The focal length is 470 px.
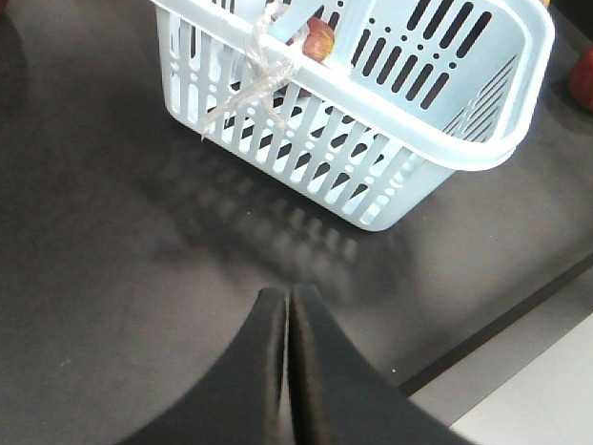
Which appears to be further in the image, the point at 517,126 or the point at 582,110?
the point at 582,110

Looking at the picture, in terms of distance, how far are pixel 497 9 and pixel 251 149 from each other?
22.1cm

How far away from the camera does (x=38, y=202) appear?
34.3cm

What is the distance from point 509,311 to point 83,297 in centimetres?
32.4

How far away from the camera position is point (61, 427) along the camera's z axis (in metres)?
0.281

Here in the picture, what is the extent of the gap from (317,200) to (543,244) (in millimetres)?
219

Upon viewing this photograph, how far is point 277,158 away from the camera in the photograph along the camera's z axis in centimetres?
38.9

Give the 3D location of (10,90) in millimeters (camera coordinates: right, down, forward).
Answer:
(-236, -109, 384)

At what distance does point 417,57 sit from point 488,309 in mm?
243

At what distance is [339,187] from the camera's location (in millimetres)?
373

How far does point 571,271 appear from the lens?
0.425m

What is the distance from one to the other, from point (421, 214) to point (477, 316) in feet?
0.314

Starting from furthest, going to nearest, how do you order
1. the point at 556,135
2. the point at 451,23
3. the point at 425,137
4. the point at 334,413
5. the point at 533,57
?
the point at 556,135, the point at 451,23, the point at 533,57, the point at 425,137, the point at 334,413

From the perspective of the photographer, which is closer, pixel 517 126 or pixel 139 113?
pixel 517 126

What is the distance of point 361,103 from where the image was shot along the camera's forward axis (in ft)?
0.851

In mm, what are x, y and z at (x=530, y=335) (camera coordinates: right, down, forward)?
(151, 73, 312)

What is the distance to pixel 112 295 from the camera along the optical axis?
324 millimetres

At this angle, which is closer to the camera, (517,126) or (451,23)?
(517,126)

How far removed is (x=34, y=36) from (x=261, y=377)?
0.455 m

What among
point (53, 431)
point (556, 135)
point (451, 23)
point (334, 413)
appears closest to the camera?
point (334, 413)

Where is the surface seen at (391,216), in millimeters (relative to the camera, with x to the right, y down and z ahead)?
(72, -5, 358)

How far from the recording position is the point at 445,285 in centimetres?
39.2

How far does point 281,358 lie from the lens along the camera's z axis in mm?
89
